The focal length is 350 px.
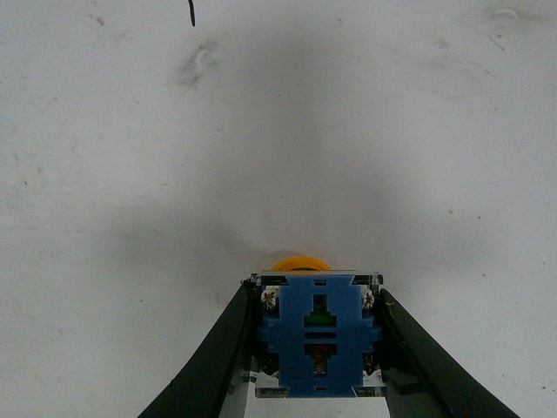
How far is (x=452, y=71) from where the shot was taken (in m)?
0.18

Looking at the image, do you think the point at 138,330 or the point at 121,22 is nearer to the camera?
the point at 138,330

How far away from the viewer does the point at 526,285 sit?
163 mm

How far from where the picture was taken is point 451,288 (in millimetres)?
163

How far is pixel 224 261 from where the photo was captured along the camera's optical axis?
0.542 feet

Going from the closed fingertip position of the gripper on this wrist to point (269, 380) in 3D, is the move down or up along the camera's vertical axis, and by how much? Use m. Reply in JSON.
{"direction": "down", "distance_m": 0.020}

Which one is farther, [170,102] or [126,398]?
[170,102]

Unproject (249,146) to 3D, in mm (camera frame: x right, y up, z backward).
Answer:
(-15, 34, -176)

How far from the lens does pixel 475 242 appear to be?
16.6 cm

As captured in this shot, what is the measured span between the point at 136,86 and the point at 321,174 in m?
0.11

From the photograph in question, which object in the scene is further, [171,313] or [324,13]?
[324,13]

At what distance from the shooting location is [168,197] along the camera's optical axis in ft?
0.56

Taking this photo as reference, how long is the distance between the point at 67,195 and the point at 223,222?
80 millimetres

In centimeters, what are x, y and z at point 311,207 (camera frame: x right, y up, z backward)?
(1.6, 0.3, -17.0)

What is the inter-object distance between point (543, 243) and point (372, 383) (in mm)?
134

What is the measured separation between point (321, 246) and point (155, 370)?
9.5 cm

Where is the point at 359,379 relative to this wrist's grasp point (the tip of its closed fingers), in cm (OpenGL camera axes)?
(1.1, -1.9, 1.8)

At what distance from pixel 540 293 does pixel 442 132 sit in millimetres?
90

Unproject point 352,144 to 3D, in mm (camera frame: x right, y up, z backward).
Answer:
(37, 35, -176)

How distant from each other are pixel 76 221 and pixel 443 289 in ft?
0.59

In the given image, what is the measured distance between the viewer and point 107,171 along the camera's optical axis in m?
0.17

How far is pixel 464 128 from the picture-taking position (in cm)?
17.7

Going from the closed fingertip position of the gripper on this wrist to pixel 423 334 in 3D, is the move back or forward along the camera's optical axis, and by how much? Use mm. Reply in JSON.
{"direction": "back", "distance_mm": 24}

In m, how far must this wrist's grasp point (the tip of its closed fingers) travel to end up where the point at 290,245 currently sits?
0.07

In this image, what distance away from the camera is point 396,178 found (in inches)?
6.79
